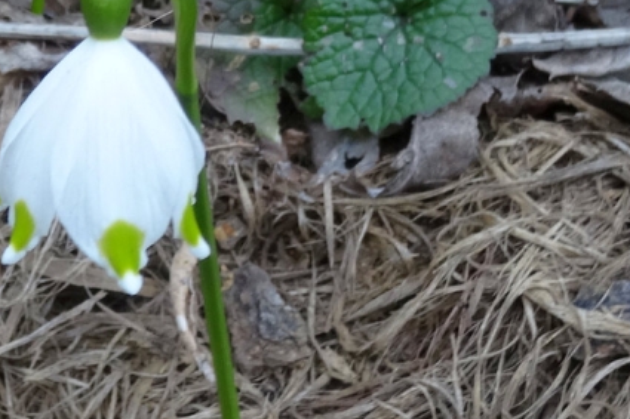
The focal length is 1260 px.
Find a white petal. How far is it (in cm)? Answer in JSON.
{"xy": [122, 151], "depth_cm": 12.6}
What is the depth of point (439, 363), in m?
0.187
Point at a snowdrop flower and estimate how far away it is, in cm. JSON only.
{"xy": [100, 145], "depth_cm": 12.5}
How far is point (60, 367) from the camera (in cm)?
18.7
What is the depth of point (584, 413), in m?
0.183
